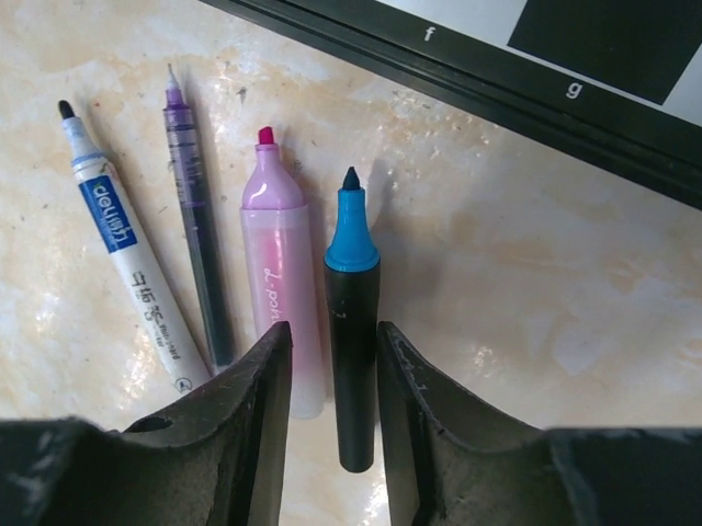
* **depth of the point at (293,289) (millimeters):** 157
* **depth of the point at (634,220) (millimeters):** 128
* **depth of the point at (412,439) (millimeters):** 78
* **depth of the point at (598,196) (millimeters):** 129
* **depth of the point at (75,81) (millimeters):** 180
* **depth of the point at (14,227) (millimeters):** 218
